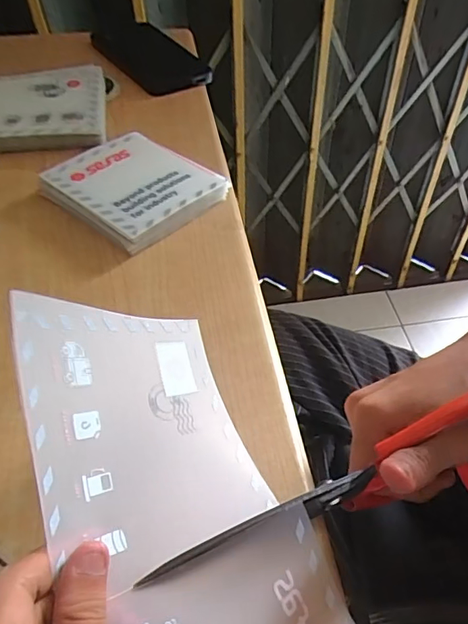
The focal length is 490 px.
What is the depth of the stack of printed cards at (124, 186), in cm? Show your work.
Endpoints: (40, 175), (230, 186)
Physical span ≈ 15.1 cm
Span in the image = √((230 - 40)² + (186 - 175)²) = 190 px
Depth = focal length × physical span / span in the image = 490 × 15.1 / 190 = 38.9 cm
